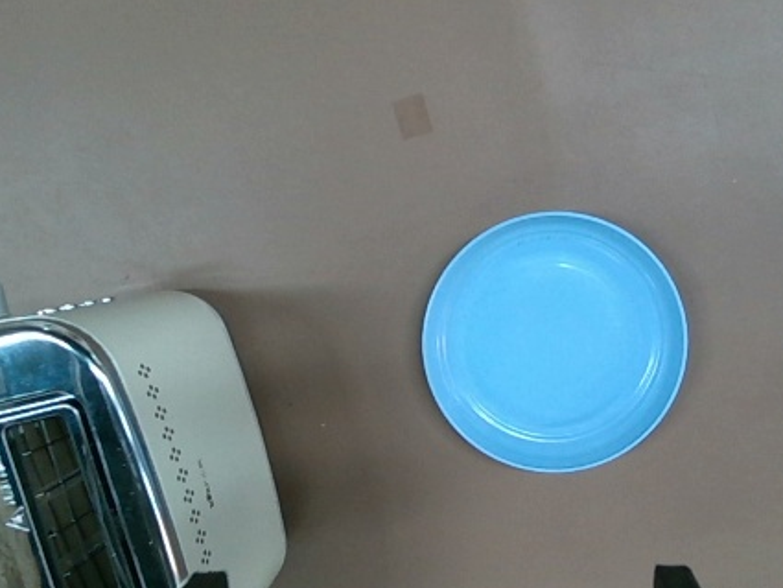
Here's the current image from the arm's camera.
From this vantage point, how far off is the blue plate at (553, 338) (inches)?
I'd estimate 21.6 inches.
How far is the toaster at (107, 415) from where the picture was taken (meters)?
Depth: 0.382 meters.
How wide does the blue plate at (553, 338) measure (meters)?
I'd estimate 0.198 meters.
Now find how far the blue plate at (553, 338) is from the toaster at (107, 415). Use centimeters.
About 30.6 centimeters, straight-line.
